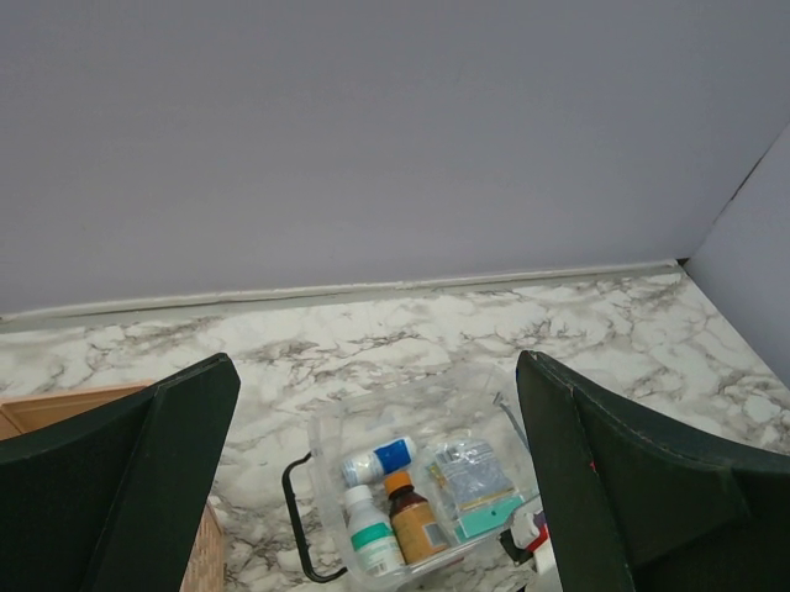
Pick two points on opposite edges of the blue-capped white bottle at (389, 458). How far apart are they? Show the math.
Actual size: about 8.5 cm
Edges: (343, 476), (416, 449)
Apparent size = sqrt((416 - 343)^2 + (476 - 449)^2) = 78 px
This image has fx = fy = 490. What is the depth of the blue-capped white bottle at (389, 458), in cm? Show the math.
Distance = focal length * actual size / apparent size = 490 * 8.5 / 78 = 53.4 cm
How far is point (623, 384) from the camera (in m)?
0.677
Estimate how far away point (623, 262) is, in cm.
86.4
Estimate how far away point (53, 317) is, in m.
0.637
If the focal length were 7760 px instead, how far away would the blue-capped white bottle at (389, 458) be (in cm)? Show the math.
Distance = focal length * actual size / apparent size = 7760 * 8.5 / 78 = 845.6 cm
